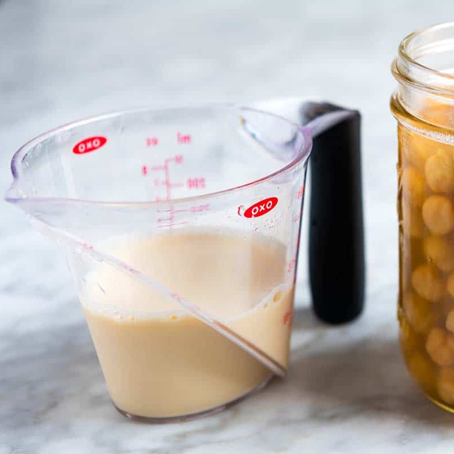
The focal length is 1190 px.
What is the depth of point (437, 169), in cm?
37.5
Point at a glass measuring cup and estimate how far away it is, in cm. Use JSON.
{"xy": [198, 241], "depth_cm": 40.1}
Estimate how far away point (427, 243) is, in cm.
39.0
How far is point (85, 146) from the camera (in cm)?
43.2
